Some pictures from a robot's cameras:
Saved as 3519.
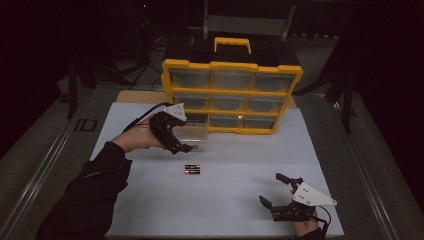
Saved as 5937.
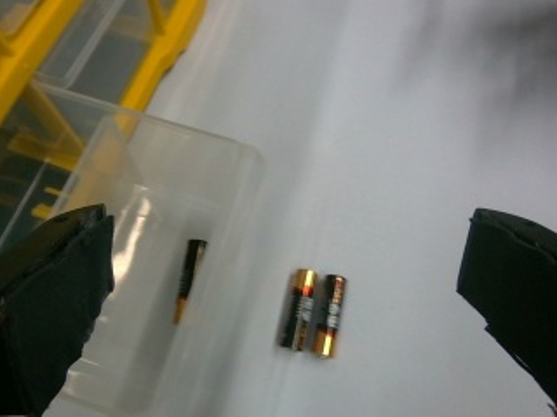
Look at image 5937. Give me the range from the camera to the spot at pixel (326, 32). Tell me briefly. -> I'd estimate 0.335 metres.
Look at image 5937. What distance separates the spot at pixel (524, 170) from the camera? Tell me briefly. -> Close to 0.295 metres.
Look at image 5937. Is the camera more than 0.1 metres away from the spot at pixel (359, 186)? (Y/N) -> Y
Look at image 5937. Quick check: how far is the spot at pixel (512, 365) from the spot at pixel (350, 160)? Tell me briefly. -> The distance is about 0.166 metres.
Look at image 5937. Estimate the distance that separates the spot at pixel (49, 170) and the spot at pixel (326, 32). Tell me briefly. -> ~0.252 metres
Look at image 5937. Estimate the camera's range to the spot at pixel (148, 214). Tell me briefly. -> Maybe 0.257 metres.
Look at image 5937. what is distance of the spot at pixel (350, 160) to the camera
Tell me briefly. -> 0.287 metres, roughly.
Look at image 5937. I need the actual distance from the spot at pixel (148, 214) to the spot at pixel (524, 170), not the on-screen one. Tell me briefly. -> That's roughly 0.278 metres.
